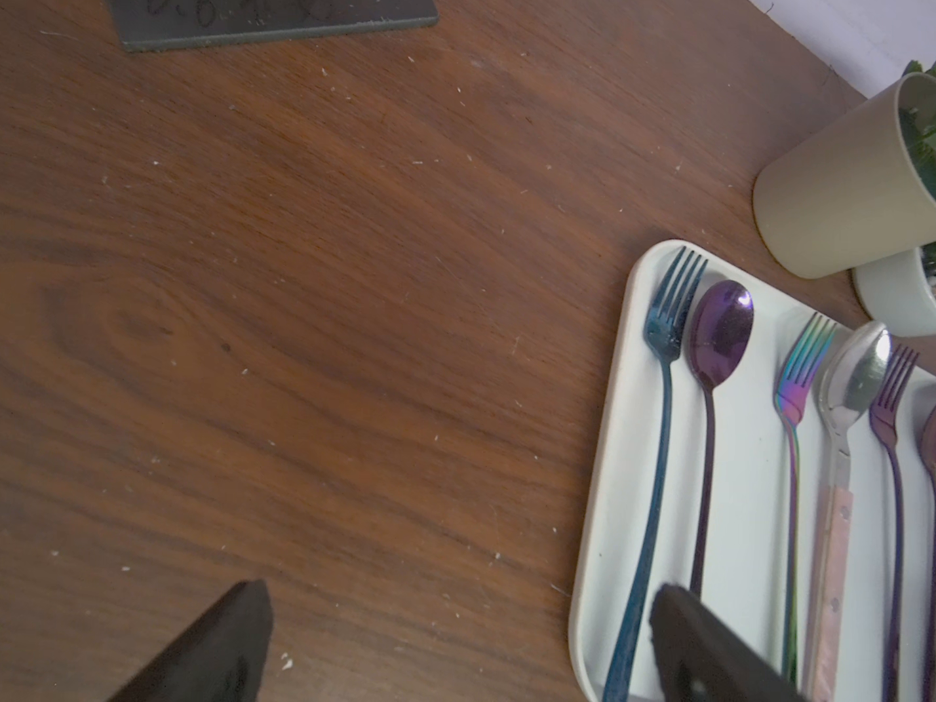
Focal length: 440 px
In this wrist-cam shot, is the rainbow fork at x=791, y=417 on the left or the right side of the fingers?
Right.
State whether the blue fork at x=667, y=338 appears left or right of the gripper.
Right.
How long is a straight line from the fingertips to the silver pink-handled spoon at x=841, y=432? Answer in centimeters.
Roughly 30.3 cm.
how far left-right is the purple spoon at x=709, y=380 relative to the hand
Answer in centimeters.
Right by 14.5 cm.
Is the tray at x=596, y=527 positioned to the left or right of the gripper in this frame?
Right.
